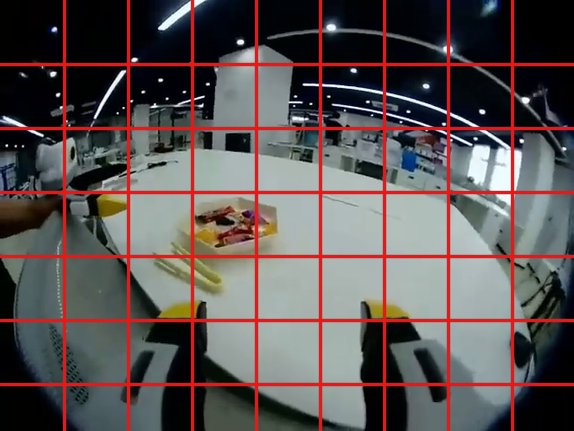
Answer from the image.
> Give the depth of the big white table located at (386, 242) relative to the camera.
I'd say 0.40 meters.
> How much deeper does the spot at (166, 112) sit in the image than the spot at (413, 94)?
Around 1.56 meters deeper.
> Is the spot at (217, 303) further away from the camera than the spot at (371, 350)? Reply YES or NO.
YES
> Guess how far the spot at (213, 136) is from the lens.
It's about 3.17 meters away.
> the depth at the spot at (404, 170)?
Its depth is about 1.98 meters.
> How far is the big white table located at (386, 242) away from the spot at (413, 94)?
Straight line: 5.03 meters.
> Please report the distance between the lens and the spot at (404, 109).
I'd estimate 4.18 meters.
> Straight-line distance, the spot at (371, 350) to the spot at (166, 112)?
Looks like 6.99 meters.
